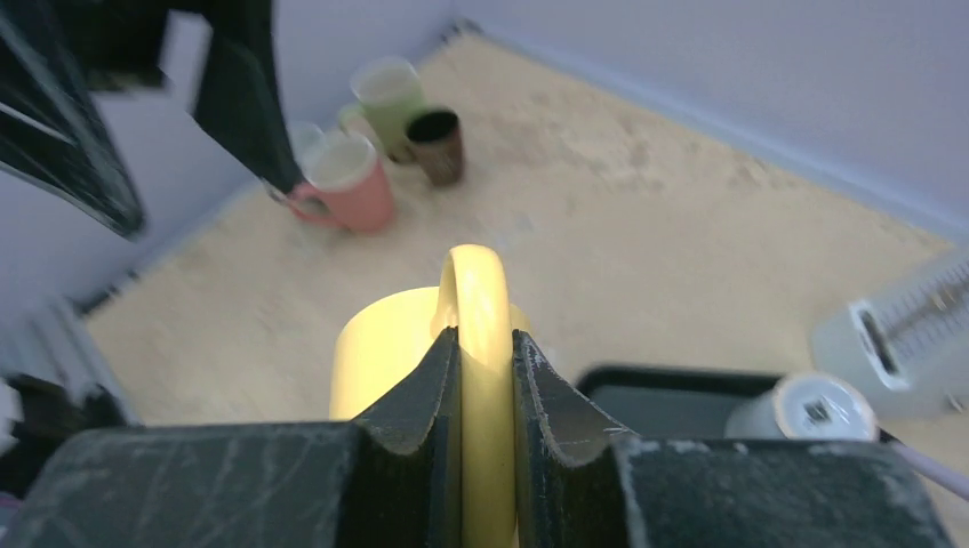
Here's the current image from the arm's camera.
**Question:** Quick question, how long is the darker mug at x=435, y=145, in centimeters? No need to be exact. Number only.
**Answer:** 9

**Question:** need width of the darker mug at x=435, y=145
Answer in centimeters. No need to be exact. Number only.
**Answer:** 6

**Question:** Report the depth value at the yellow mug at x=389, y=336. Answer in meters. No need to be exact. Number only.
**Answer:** 0.16

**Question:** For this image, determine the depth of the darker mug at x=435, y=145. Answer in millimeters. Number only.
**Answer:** 569

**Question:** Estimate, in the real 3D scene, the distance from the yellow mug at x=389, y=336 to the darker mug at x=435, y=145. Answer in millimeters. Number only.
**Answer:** 441

